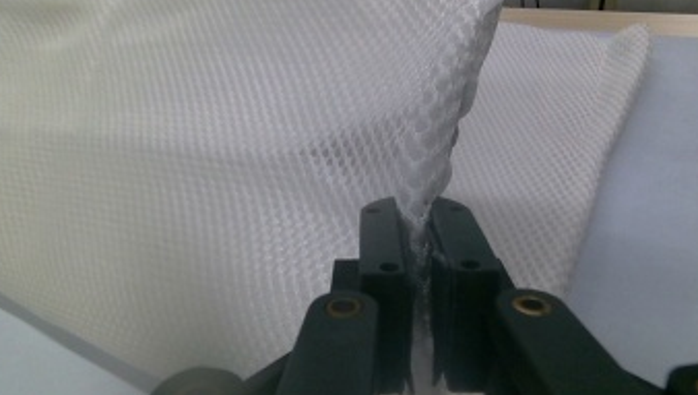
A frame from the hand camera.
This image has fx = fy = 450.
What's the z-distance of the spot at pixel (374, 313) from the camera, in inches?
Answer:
~2.7 inches
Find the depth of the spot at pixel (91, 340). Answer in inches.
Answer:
~7.7 inches
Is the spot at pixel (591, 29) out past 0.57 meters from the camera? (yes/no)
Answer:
No
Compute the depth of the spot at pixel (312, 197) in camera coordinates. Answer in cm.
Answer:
~17.7 centimeters
